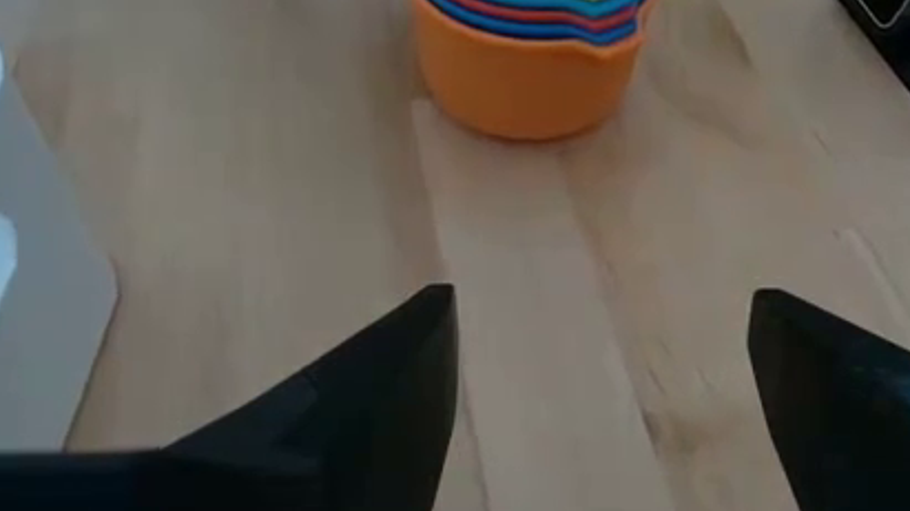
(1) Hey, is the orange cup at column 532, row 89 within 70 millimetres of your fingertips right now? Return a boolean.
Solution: false
